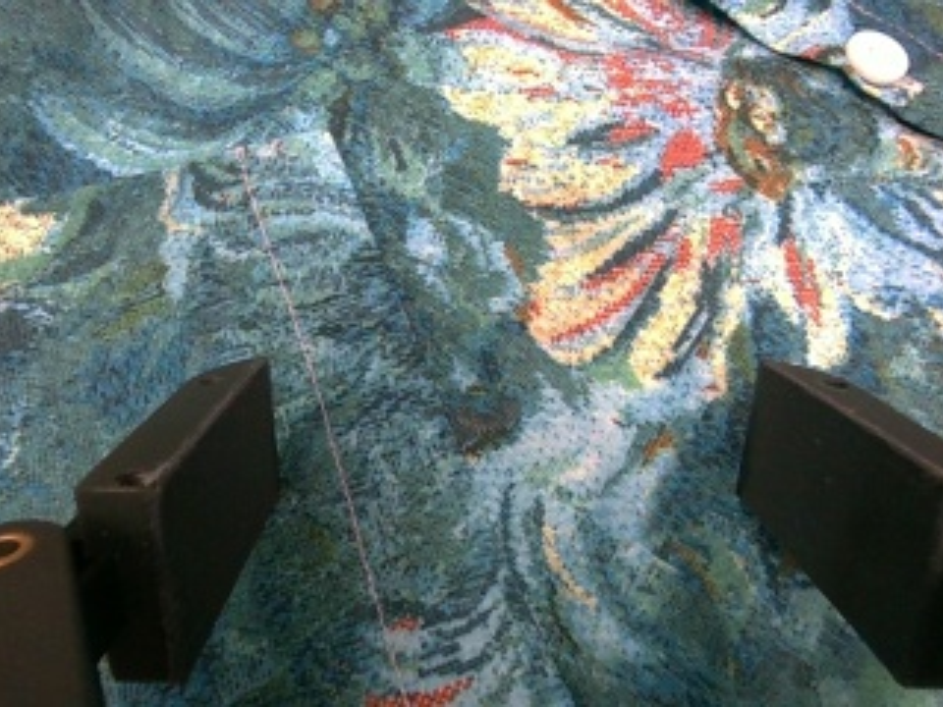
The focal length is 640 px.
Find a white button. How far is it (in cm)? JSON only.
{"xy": [876, 54], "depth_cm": 12.9}
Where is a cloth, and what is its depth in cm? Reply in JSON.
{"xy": [573, 204], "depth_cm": 12.1}
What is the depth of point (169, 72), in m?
0.133
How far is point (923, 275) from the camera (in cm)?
11.5
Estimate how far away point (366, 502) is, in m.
0.104
